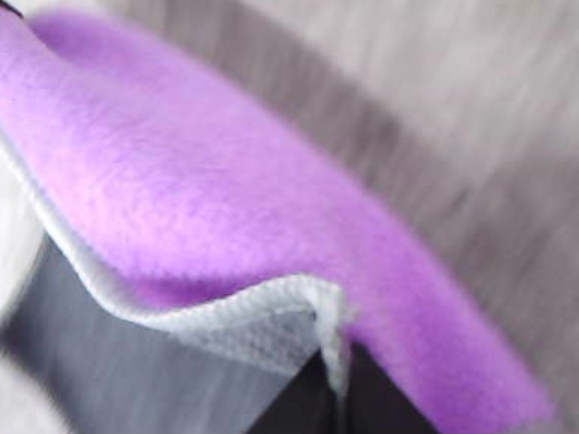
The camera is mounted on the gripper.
The camera depth at the spot at (12,330) is 339 millimetres.
A string stretched from the spot at (300,113) to the spot at (428,223) would measure 53 millimetres.
The spot at (153,214) sits 158 millimetres from the camera.
From the spot at (12,330) to the spot at (153,214) it is 214 millimetres.
Given the spot at (428,223) and the spot at (151,433), the farther one from the lens is the spot at (151,433).
